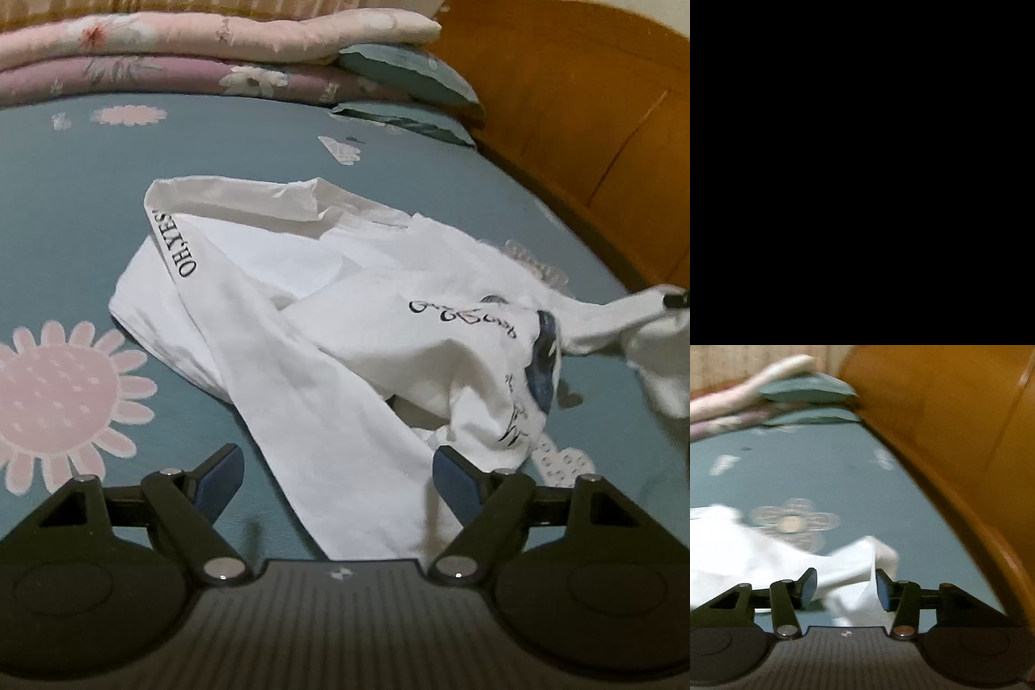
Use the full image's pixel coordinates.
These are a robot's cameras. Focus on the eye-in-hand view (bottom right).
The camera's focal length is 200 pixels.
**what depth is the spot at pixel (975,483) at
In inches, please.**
13.3 inches

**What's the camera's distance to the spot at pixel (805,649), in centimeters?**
4.6 centimeters

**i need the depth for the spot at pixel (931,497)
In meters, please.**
0.444 meters

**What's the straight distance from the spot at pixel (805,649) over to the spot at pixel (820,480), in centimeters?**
43.8 centimeters

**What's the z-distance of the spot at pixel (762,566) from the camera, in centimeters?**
25.6 centimeters

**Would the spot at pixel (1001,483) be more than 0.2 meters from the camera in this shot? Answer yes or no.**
yes

